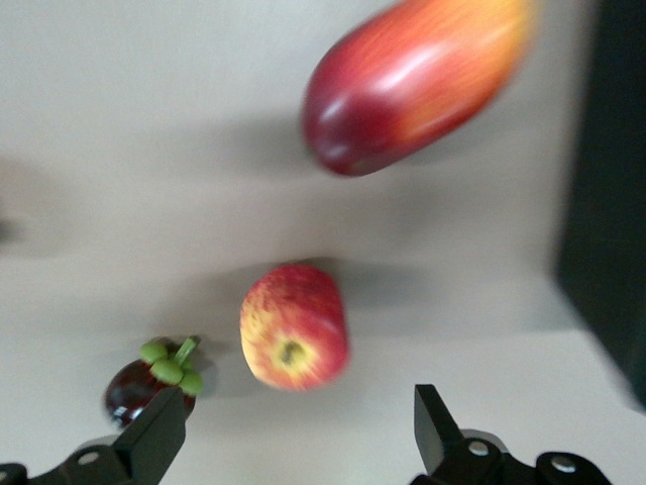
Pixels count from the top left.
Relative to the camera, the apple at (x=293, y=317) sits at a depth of 21.8 centimeters.
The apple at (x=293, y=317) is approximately 6.0 centimeters in width.
